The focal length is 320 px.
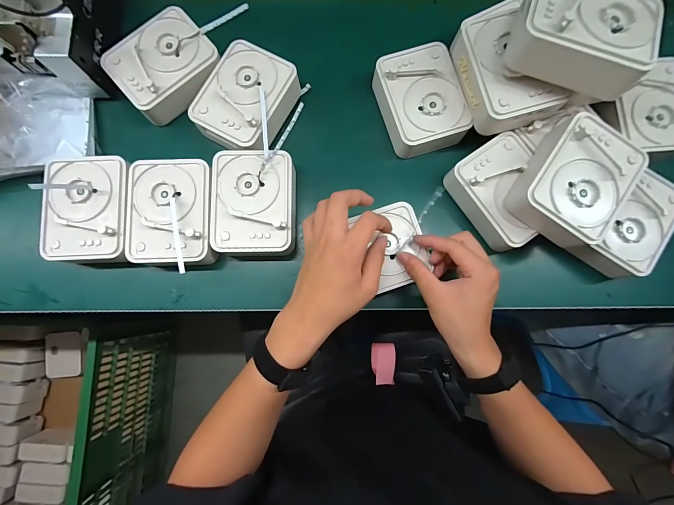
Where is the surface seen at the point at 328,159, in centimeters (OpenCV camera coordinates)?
(-1.1, -12.9, 44.4)

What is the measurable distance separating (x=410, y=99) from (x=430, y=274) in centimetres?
22.5

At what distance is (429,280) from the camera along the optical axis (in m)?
0.347

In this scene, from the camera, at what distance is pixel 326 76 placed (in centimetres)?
45.8

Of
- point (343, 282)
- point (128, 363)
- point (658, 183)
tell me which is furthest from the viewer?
point (128, 363)

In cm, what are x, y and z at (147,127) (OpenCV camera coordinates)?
(-26.9, -17.8, 45.8)

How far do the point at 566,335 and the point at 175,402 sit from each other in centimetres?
110.0

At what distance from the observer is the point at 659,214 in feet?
1.267

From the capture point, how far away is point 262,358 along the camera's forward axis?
0.324m

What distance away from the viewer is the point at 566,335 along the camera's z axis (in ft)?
1.906

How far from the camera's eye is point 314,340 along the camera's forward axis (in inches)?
12.33

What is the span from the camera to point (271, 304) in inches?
16.21

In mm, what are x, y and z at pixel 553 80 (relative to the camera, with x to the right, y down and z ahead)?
(230, -184, 343)

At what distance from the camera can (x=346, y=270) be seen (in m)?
0.308

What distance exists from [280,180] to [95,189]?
0.222 m

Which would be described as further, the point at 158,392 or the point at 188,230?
the point at 158,392

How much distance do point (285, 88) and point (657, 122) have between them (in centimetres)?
46.9

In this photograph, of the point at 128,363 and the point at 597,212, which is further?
the point at 128,363

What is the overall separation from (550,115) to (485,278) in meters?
0.224

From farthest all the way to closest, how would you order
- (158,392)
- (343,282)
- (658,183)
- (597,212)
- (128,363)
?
(158,392) → (128,363) → (658,183) → (597,212) → (343,282)

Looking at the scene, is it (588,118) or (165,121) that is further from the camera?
(165,121)

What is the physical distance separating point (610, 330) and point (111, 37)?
0.889 meters

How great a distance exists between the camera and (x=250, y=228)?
1.256 ft
